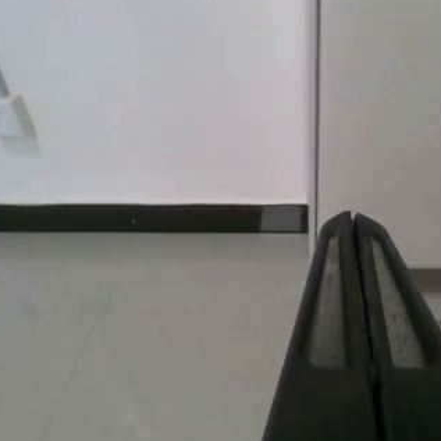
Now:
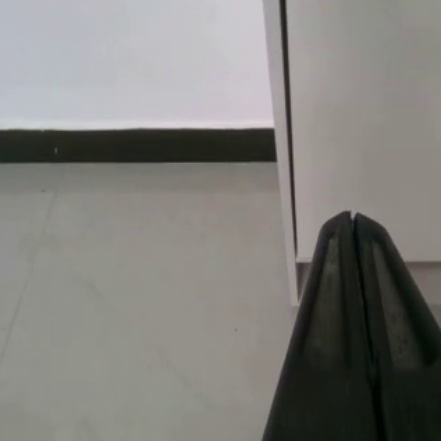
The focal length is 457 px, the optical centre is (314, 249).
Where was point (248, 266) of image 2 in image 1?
[276, 297]
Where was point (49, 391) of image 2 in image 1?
[120, 378]
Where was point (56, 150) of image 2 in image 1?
[135, 220]
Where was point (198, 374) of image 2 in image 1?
[237, 367]
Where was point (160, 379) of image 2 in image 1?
[207, 370]
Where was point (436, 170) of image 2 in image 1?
[404, 184]
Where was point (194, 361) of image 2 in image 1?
[234, 358]
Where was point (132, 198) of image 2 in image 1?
[189, 253]
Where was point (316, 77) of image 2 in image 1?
[333, 119]
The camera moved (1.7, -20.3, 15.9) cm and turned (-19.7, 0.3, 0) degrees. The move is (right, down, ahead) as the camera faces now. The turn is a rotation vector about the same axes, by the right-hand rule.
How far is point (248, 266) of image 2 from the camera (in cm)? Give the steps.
Same point in image 1: (276, 297)
Lens distortion: small
Without the rotation = (276, 297) rotated by (19.7, -0.3, 0) degrees = (273, 138)
Parallax in y = 138 - 266 = -128 px
Pixels from centre = 138 - 249 = -111 px
Depth = (focal length × move down - pixels from centre × move ahead) / parallax = (457 × (-20.3) - (-111) × 15.9) / (-128) = (-9277.1 - (-1764.9)) / (-128) = -7512.2 / (-128) = 58.7 cm
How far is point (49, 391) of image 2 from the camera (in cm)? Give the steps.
Same point in image 1: (120, 378)
Lens distortion: small
Without the rotation = (120, 378) rotated by (19.7, -0.3, 0) degrees = (124, 218)
Parallax in y = 218 - 391 = -173 px
Pixels from centre = 218 - 249 = -31 px
Depth = (focal length × move down - pixels from centre × move ahead) / parallax = (457 × (-20.3) - (-31) × 15.9) / (-173) = (-9277.1 - (-492.9)) / (-173) = -8784.2 / (-173) = 50.8 cm
